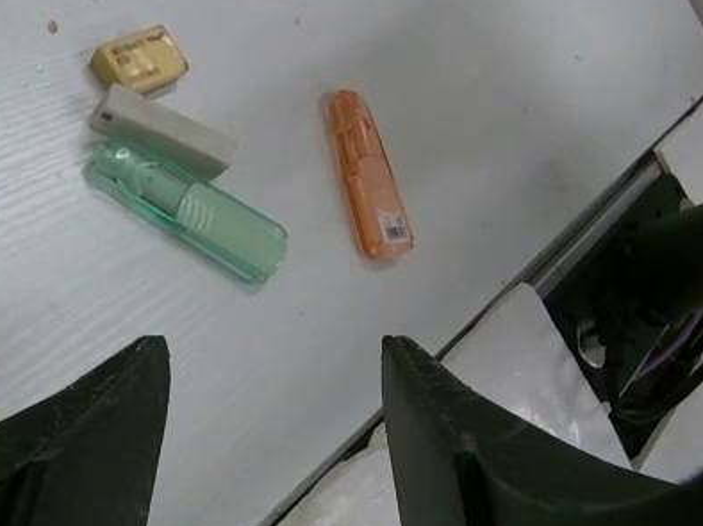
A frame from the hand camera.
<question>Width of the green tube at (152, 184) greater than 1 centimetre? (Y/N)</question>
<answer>Y</answer>
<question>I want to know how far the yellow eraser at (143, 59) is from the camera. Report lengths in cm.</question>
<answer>27.8 centimetres</answer>
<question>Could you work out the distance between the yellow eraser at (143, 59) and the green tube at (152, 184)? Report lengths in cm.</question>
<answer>5.3 centimetres</answer>
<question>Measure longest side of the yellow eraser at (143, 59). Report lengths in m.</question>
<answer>0.034 metres</answer>
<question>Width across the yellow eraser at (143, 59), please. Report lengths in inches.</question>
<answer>0.9 inches</answer>
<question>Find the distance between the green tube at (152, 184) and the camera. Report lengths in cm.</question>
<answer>26.8 centimetres</answer>
